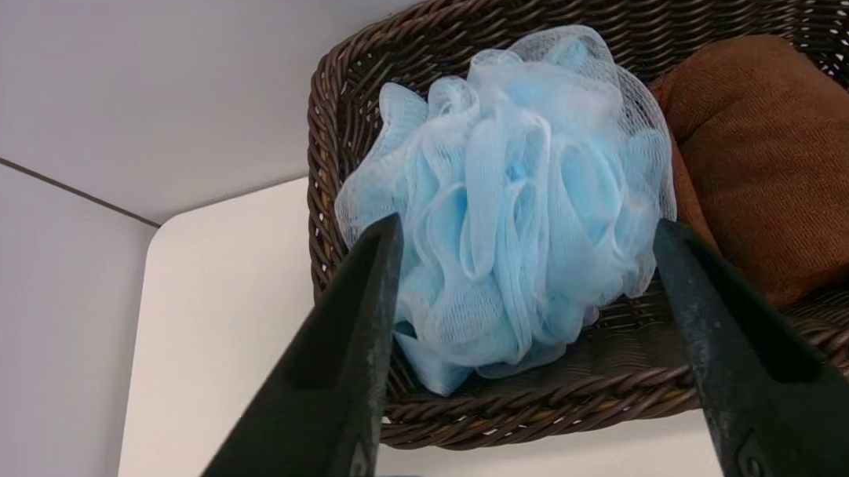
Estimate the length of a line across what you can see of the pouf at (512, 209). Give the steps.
Real size: about 12.1 cm
Opposite edges: (466, 71), (562, 355)
Size in pixels = sqrt((562 - 466)^2 + (355 - 71)^2) = 300 px
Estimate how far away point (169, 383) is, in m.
0.351
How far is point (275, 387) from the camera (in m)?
0.081
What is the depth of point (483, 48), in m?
0.253
